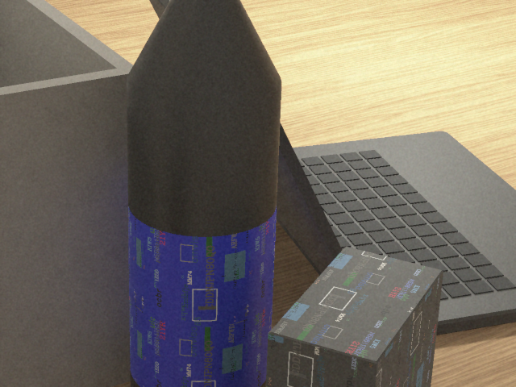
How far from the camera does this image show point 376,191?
1108 millimetres

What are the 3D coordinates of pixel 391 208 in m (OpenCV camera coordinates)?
(0.113, 0.013, 1.081)

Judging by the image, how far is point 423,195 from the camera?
1.11m

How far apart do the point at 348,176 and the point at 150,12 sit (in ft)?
1.75

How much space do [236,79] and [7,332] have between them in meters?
0.23

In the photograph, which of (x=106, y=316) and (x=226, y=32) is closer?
(x=226, y=32)

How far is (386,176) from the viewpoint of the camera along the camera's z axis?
1.14 m

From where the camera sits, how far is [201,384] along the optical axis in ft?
2.50

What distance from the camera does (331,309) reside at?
670mm

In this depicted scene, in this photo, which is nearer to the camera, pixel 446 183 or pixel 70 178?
pixel 70 178

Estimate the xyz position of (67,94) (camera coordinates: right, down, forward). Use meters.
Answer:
(-0.112, -0.058, 0.749)

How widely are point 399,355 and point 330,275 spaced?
6.5 cm

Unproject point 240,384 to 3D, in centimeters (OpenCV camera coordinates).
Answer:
(-1.0, 11.5, 77.3)

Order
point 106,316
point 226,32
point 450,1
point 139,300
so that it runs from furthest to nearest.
point 450,1 > point 106,316 > point 139,300 > point 226,32

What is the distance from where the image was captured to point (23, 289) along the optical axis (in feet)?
2.58

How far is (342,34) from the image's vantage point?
5.000ft

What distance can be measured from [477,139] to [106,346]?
1.772 ft

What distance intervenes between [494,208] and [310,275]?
0.19 metres

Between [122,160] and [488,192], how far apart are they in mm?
436

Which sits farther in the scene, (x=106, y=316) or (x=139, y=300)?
(x=106, y=316)

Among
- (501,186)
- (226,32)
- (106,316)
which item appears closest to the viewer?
(226,32)

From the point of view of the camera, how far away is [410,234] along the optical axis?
3.405 feet

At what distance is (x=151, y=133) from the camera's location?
0.70 m
